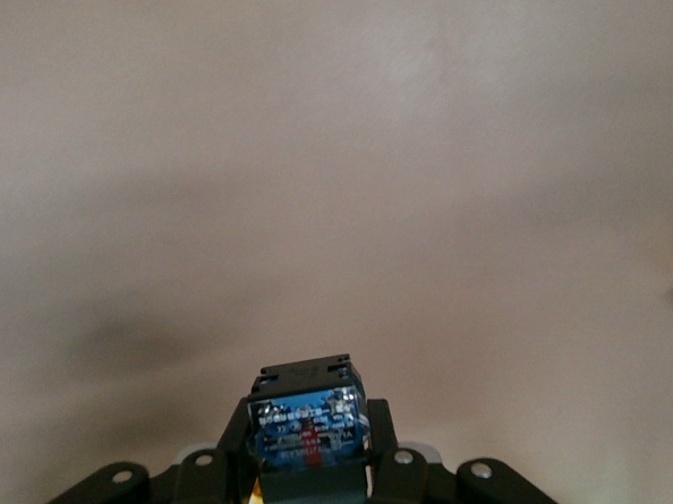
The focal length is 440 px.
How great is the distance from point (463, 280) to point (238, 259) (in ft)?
0.798

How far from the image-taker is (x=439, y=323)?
1.615ft

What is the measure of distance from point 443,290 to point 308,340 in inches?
6.21

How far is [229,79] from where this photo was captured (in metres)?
0.396

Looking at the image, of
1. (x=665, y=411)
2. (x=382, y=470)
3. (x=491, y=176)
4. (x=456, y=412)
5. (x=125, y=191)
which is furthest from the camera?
(x=665, y=411)

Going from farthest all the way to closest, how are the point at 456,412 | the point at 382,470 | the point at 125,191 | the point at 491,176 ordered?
the point at 456,412 → the point at 491,176 → the point at 125,191 → the point at 382,470

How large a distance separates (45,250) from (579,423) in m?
0.651

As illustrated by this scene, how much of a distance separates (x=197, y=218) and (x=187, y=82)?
123 millimetres

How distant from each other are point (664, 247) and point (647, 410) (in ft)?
0.753

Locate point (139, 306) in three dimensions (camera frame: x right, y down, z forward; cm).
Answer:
(-19.8, 5.5, 44.1)

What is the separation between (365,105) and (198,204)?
0.605 feet

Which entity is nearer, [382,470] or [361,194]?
[382,470]

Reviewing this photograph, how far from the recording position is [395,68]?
1.349 ft

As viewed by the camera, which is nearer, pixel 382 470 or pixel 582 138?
pixel 382 470

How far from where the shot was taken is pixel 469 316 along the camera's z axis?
1.624 feet

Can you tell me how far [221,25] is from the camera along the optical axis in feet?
1.257

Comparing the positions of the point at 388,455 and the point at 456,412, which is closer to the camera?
the point at 388,455

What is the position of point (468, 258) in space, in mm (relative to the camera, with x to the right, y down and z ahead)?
(144, 8, 475)

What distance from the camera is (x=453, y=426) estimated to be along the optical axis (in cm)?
53.5

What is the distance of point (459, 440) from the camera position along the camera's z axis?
1.777 feet

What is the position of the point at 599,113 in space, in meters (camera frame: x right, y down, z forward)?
(0.272, -0.143, 0.449)

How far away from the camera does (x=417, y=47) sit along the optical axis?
40.9cm

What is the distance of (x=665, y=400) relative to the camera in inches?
22.39
